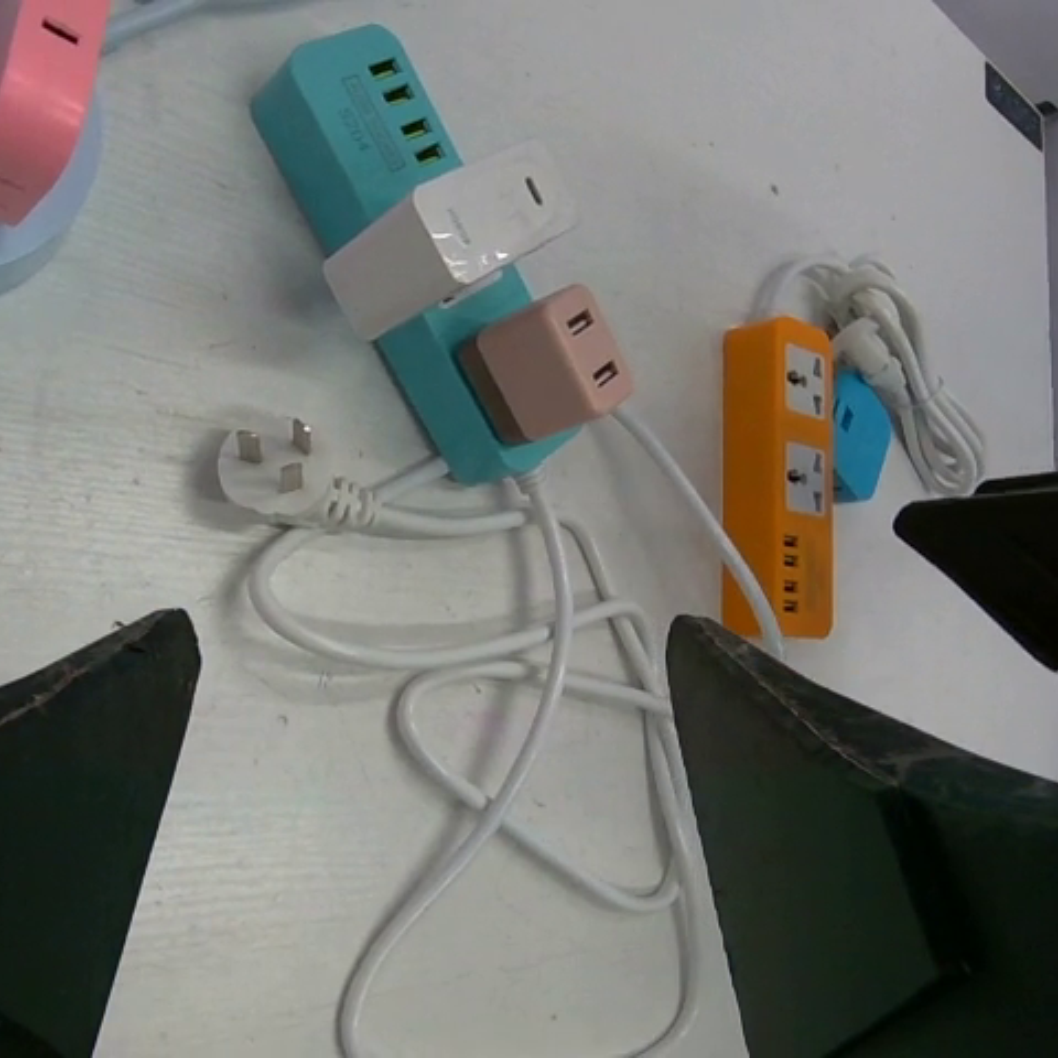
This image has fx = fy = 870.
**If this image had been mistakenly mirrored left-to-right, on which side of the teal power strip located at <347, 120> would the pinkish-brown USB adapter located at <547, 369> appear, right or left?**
left

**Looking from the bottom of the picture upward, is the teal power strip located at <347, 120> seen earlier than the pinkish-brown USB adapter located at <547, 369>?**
no

